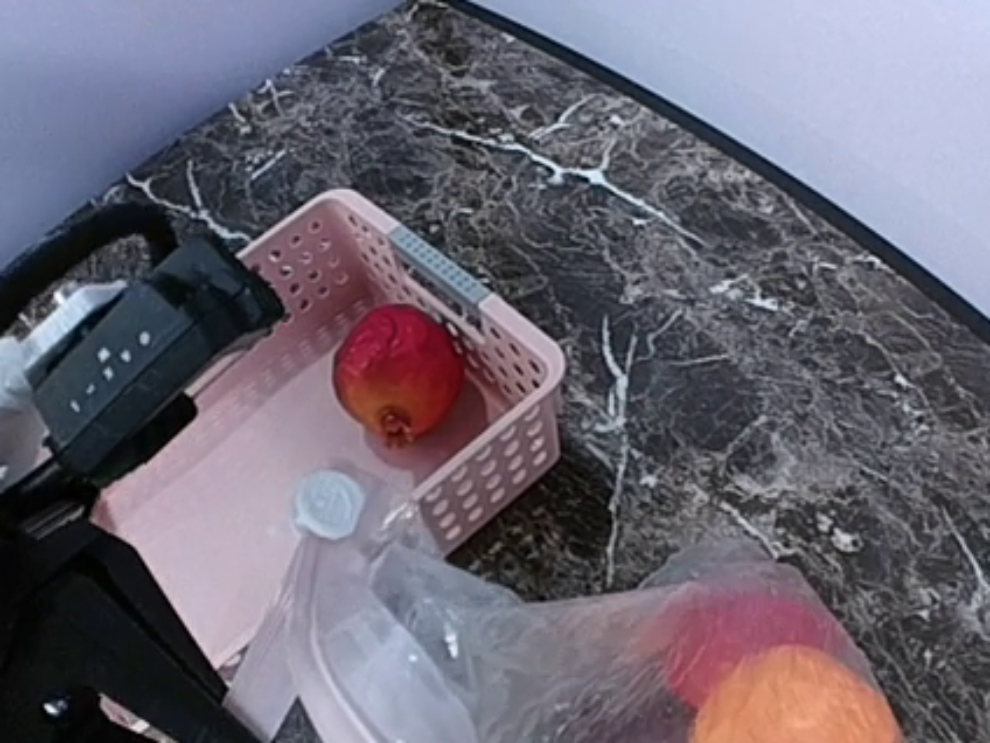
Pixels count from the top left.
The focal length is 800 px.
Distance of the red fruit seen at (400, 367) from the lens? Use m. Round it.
0.41 m
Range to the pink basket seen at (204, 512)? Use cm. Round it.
47 cm
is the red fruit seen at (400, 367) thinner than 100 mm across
yes
